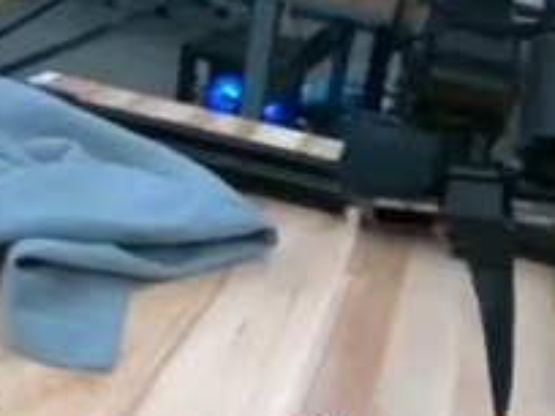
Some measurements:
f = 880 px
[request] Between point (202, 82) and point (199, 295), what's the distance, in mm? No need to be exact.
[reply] About 2201 mm, straight-line.
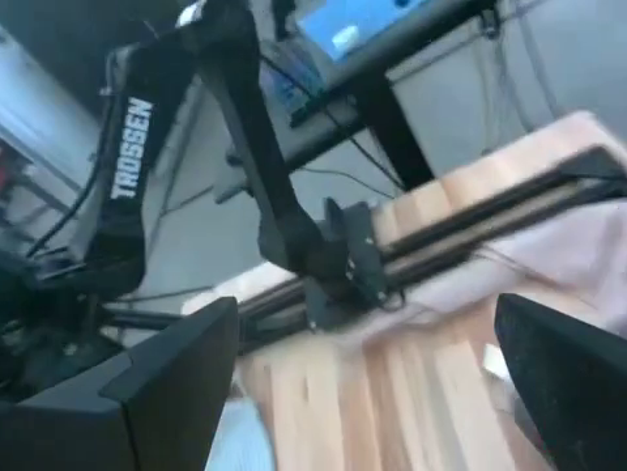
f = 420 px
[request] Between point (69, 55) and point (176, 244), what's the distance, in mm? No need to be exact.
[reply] About 1520 mm, straight-line.
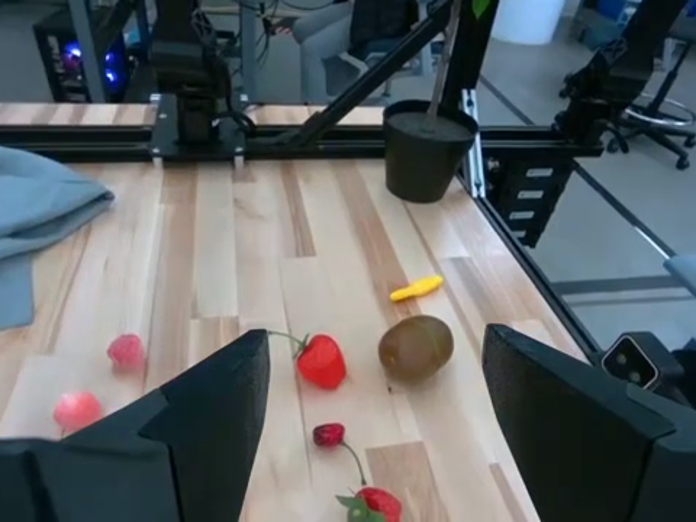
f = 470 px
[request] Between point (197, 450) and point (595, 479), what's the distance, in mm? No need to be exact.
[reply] About 57 mm, straight-line.
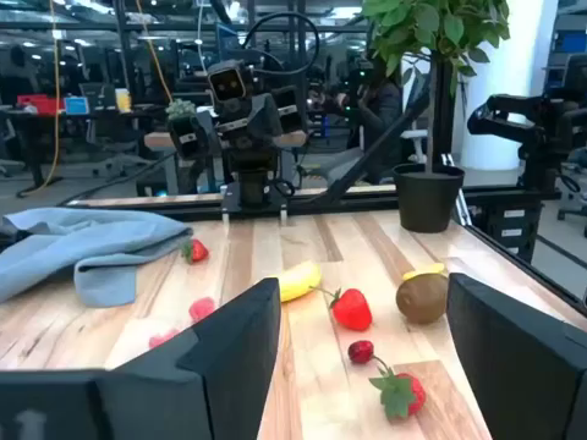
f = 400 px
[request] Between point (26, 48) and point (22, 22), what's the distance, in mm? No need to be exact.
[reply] About 244 mm, straight-line.
